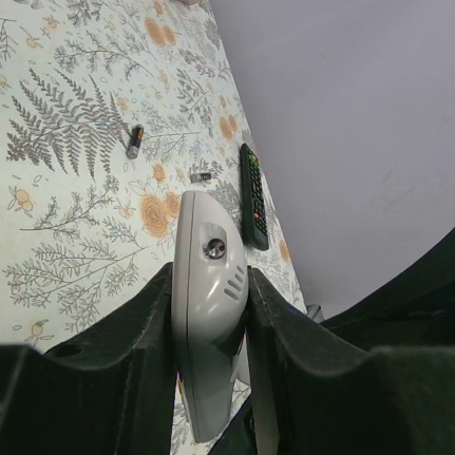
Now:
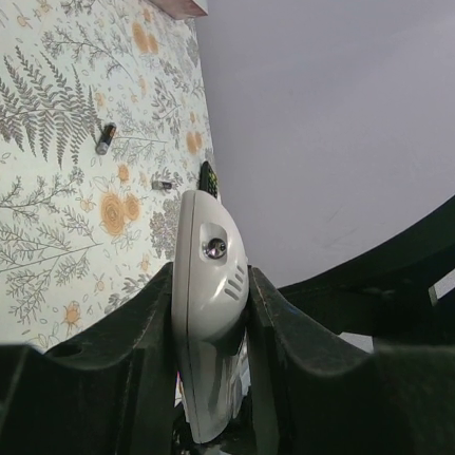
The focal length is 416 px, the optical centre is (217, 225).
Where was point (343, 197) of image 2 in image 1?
[395, 155]
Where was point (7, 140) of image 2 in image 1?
[37, 163]
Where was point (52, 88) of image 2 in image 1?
[72, 102]
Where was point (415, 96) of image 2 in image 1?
out of view
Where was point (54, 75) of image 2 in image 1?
[72, 89]
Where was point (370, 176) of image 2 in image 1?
[421, 128]
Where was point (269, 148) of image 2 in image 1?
[308, 117]
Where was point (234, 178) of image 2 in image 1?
[277, 155]
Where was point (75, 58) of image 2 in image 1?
[91, 67]
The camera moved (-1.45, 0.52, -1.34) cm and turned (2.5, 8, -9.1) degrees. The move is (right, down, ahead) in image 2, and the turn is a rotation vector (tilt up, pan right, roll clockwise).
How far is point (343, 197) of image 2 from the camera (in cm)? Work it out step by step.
Match in image 1: (395, 155)
Lens distortion: small
Without the rotation = (395, 155) rotated by (-2.5, -8, 9.1) degrees = (336, 199)
Disparity in x = 336 - 343 = -7 px, too small to triangulate
Depth ≈ 75.7 cm
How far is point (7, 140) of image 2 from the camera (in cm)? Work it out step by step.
Match in image 1: (37, 163)
Lens distortion: small
Without the rotation = (37, 163) rotated by (-2.5, -8, 9.1) degrees = (-23, 143)
Disparity in x = -23 - 7 = -30 px
Pixels from centre = -23 - 217 = -240 px
Depth = (focal length * move right - pixels from centre * move ahead) / disparity = (416 * (-1.45) - (-240) * (-1.34)) / (-30) = (-603.2 - 321.6) / (-30) = -924.8 / (-30) = 30.8 cm
